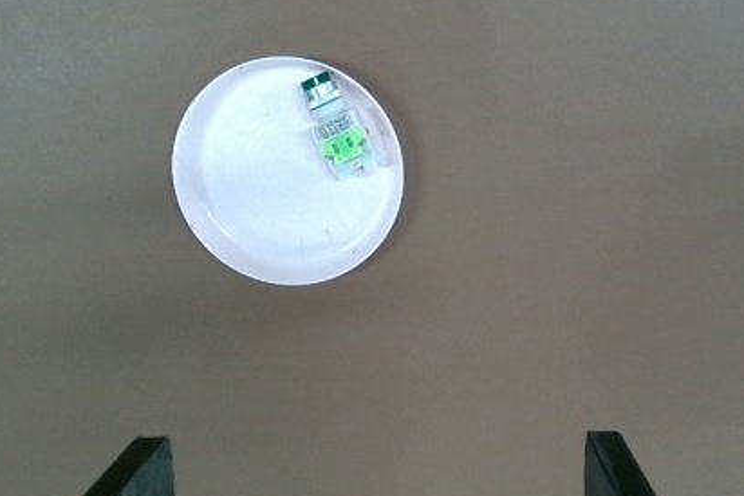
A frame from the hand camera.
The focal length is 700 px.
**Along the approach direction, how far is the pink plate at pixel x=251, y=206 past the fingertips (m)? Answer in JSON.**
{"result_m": 0.415}

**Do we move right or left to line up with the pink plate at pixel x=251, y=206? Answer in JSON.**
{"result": "left"}

